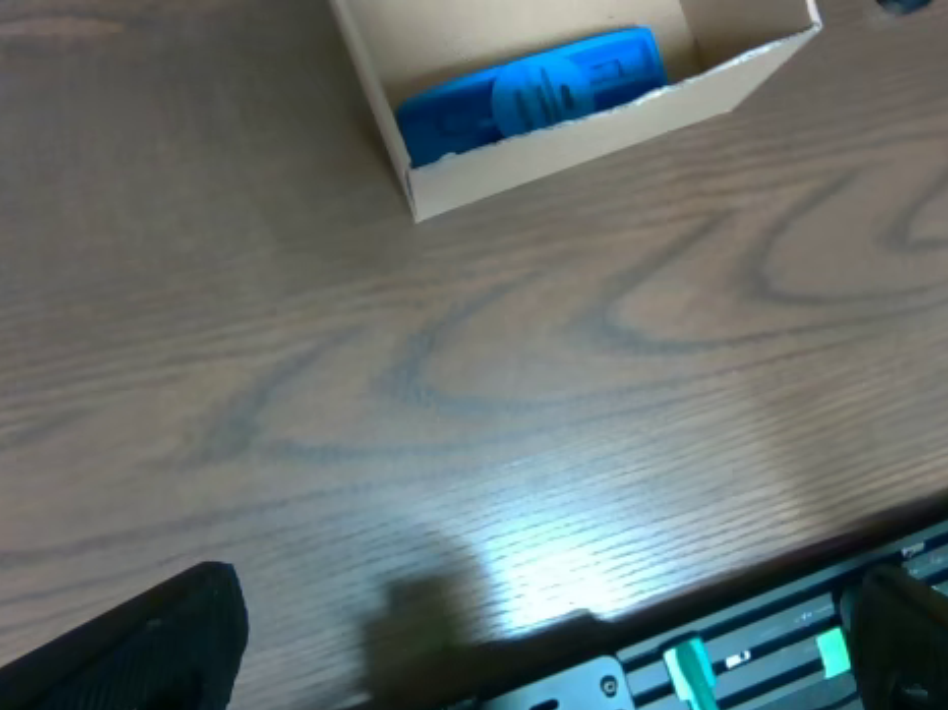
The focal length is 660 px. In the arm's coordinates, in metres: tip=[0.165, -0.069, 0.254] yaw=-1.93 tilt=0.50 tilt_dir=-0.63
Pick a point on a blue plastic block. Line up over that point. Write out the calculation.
Blue plastic block: at (570, 82)
Spot straight below the gripper: (467, 443)
Gap right in the image ~ 0.050 m
Gap up in the image ~ 0.189 m
Image right, in the arm's axes = (cos(yaw), sin(yaw)) = (cos(-1.93), sin(-1.93)) = (-0.352, -0.936)
Image up, in the arm's axes = (-sin(yaw), cos(yaw)) = (0.936, -0.352)
Move = gap right * image right + gap up * image up = 0.050 * (-0.352, -0.936) + 0.189 * (0.936, -0.352) = (0.159, -0.113) m
New position = tip + move = (0.165, -0.069) + (0.159, -0.113) = (0.324, -0.182) m
Distance to move = sqrt(0.159**2 + (-0.113)**2) = 0.195 m
Already lined up (within 0.02 m)? 0.195 >= 0.02, so no
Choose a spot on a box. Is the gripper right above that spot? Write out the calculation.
Box: at (422, 41)
Spot straight below the gripper: (467, 443)
Gap right in the image ~ -0.028 m
Gap up in the image ~ 0.216 m
Image right, in the arm's axes = (cos(yaw), sin(yaw)) = (cos(-1.93), sin(-1.93)) = (-0.352, -0.936)
Image up, in the arm's axes = (-sin(yaw), cos(yaw)) = (0.936, -0.352)
Move = gap right * image right + gap up * image up = -0.028 * (-0.352, -0.936) + 0.216 * (0.936, -0.352) = (0.212, -0.050) m
New position = tip + move = (0.165, -0.069) + (0.212, -0.050) = (0.377, -0.119) m
Distance to move = sqrt(0.212**2 + (-0.050)**2) = 0.218 m
Lined up (within 0.02 m)? 0.218 >= 0.02, so no
